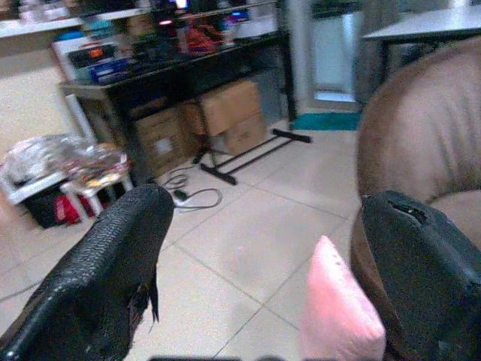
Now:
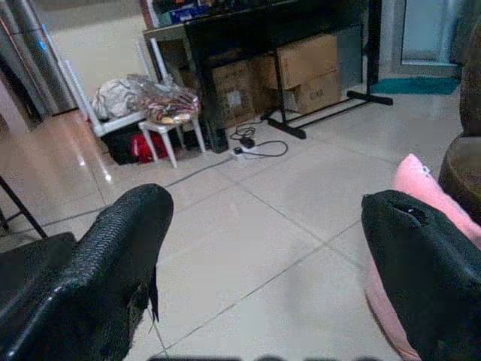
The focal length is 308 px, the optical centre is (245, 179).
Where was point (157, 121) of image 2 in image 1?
[83, 183]
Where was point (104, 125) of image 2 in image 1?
[19, 190]
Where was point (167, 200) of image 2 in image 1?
on the gripper
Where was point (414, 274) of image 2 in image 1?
on the gripper
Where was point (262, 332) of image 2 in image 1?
out of view
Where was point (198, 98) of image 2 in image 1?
[125, 158]
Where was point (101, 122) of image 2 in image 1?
[16, 187]
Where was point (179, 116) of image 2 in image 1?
[107, 177]
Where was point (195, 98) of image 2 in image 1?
[123, 159]
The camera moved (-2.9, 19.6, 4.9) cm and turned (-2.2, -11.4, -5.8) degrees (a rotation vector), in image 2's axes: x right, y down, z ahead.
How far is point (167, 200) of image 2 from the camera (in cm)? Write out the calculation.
Same point in image 1: it moves with the camera, so can't triangulate
Depth by eye ≈ 9.6 cm
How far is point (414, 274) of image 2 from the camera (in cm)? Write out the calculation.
Same point in image 1: it moves with the camera, so can't triangulate
Depth by eye ≈ 7.3 cm
